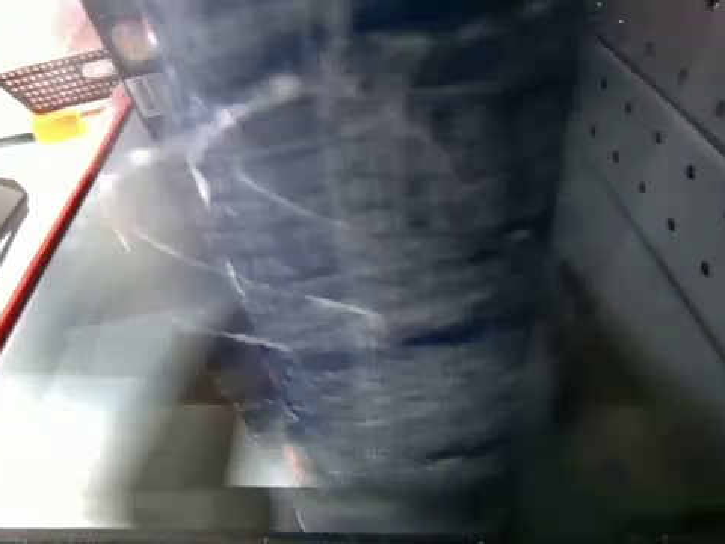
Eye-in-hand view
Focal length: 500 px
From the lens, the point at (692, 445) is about 17.5 cm away.
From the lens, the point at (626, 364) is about 20.1 cm away.
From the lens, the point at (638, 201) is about 24.4 cm away.
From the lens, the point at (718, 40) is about 17.8 cm away.
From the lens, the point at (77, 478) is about 18.3 cm away.
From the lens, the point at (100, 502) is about 17.6 cm away.
